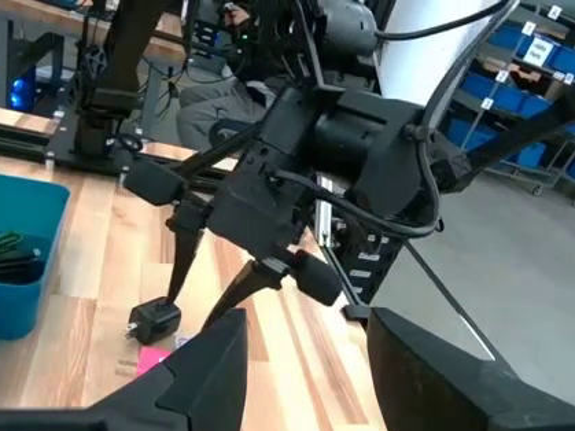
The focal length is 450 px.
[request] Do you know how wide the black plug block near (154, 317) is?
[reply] About 5.2cm
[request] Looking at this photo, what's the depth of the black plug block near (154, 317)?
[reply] About 42.2cm
